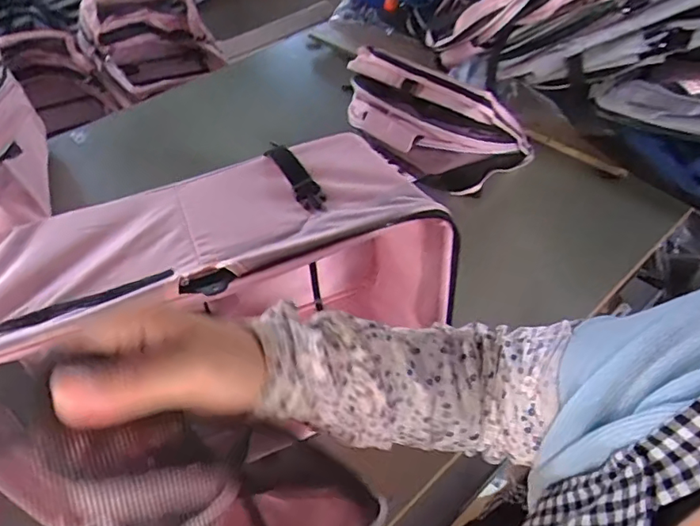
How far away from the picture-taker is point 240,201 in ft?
1.931

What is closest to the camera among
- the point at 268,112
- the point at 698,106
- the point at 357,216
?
the point at 357,216

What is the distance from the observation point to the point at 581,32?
0.803 metres

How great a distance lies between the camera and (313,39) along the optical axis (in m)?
1.426

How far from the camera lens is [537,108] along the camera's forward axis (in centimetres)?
110.0

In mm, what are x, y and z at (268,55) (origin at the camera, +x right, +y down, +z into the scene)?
(-214, -547, 1370)

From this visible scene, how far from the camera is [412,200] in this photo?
0.560m

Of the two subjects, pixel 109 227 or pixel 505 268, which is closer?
pixel 109 227

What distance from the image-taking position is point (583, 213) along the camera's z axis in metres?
1.025

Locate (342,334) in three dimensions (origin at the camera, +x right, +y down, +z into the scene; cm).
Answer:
(-0.5, 4.3, 31.5)

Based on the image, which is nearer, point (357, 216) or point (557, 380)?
point (557, 380)

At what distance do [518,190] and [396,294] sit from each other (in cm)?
38.7

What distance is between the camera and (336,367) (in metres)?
0.306

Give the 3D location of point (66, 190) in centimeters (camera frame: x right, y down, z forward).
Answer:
(-65.3, -16.7, 120.0)

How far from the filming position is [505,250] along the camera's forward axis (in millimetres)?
1111

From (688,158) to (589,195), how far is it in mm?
251

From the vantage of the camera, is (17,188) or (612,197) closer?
(17,188)

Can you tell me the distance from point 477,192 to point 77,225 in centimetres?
69.0

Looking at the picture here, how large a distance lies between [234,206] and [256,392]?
35.2cm

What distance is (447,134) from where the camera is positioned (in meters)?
0.944

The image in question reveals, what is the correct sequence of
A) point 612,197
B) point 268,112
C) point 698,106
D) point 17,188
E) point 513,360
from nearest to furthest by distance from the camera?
point 513,360
point 698,106
point 17,188
point 612,197
point 268,112

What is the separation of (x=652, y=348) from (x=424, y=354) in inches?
5.37

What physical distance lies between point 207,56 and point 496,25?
1110mm
